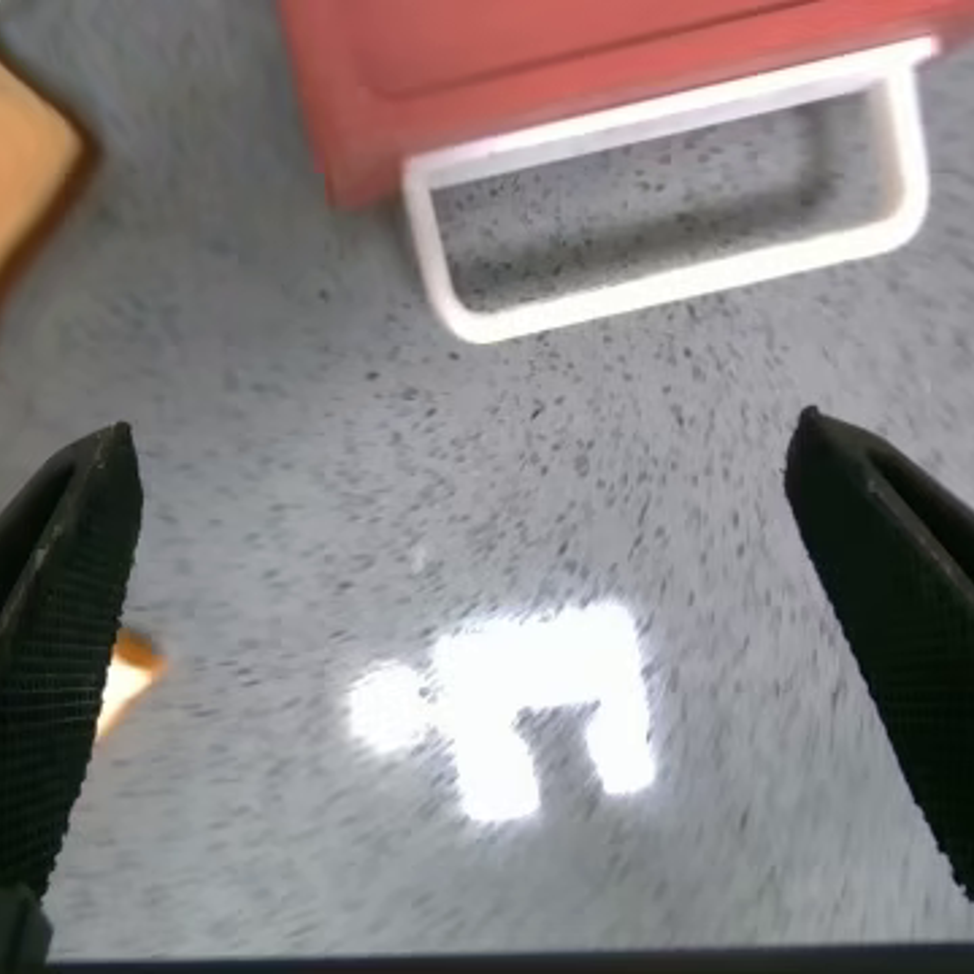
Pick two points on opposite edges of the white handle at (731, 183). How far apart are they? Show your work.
Actual size ≈ 15.2 cm
Edges: (416, 256), (923, 140)
Size in pixels = √((923 - 416)² + (256 - 140)²) = 520 px
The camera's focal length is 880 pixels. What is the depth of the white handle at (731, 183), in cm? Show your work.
Distance from the camera = focal length × actual size / size in pixels = 880 × 15.2 / 520 = 25.7 cm
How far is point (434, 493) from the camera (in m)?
0.304
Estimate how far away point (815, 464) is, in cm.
11.2
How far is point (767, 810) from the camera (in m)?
0.321
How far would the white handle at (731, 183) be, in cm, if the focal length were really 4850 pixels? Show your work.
Distance from the camera = focal length × actual size / size in pixels = 4850 × 15.2 / 520 = 141.8 cm
